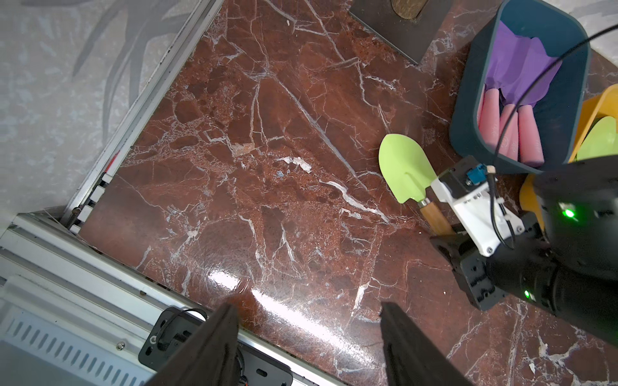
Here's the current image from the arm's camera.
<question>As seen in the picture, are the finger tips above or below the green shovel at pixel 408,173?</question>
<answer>below</answer>
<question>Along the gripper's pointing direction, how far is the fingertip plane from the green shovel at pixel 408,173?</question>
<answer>~24.8 centimetres</answer>
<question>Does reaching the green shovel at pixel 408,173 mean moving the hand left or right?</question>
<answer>right</answer>
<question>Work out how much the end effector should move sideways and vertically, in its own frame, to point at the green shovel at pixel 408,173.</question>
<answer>right by 15.7 centimetres; down by 3.9 centimetres</answer>
